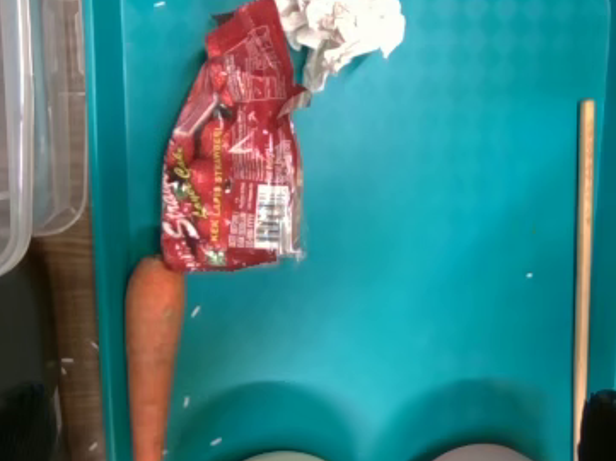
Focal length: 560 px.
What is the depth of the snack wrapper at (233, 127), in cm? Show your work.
Real span: about 12.6 cm
Edge pixels: (229, 268), (237, 9)
Span in pixels = sqrt((237 - 229)^2 + (268 - 9)^2) = 259 px
Depth = focal length * real span / span in pixels = 560 * 12.6 / 259 = 27.2 cm
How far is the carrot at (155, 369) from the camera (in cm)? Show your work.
Real span: about 2.2 cm
Edge pixels: (128, 369), (173, 369)
Span in pixels = 173 - 128 = 45 px
Depth = focal length * real span / span in pixels = 560 * 2.2 / 45 = 27.4 cm
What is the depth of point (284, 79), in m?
0.271
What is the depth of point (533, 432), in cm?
35.0
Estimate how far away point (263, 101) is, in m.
0.275
